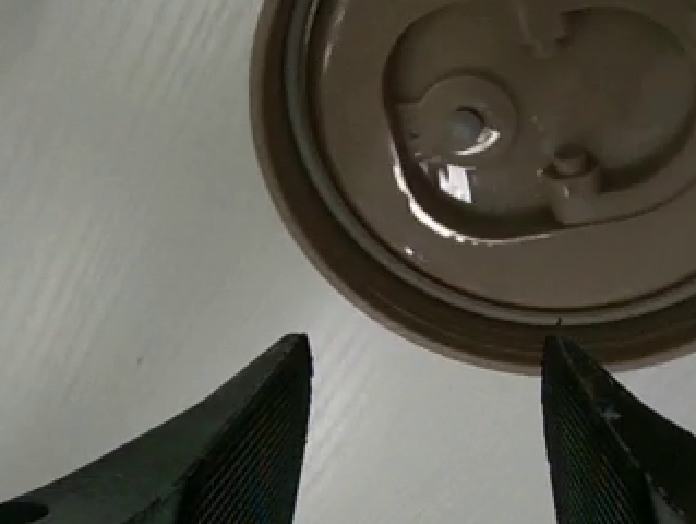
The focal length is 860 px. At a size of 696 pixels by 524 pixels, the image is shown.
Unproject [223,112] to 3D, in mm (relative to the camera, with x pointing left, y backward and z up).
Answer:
(26, -186, 32)

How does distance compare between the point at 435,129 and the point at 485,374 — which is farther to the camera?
the point at 485,374

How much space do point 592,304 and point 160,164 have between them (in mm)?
102

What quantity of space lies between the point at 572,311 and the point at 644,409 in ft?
0.274

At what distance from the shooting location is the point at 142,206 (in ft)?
0.671

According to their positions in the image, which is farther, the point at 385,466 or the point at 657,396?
the point at 385,466

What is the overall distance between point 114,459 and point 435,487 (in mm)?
159

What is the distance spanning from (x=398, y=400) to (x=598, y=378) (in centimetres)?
11.0

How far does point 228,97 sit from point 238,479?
106mm

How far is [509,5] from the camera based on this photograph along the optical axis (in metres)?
0.154

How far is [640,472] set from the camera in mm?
86

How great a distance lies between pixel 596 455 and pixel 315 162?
97mm

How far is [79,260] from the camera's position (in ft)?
0.714

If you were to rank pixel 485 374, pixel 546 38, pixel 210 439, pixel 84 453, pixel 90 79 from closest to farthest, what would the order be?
pixel 210 439, pixel 546 38, pixel 90 79, pixel 485 374, pixel 84 453

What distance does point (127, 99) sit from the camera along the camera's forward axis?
18.9 centimetres

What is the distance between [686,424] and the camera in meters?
0.210

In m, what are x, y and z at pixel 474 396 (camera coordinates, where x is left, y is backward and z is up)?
(-0.033, -0.219, -0.034)

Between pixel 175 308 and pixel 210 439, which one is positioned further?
pixel 175 308

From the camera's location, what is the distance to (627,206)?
0.562 feet

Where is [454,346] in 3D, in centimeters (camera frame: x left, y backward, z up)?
(-2.4, -18.9, -1.9)

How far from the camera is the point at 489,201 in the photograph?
178mm

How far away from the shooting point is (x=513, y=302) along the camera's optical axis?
190 mm

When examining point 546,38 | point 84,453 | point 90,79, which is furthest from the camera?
point 84,453
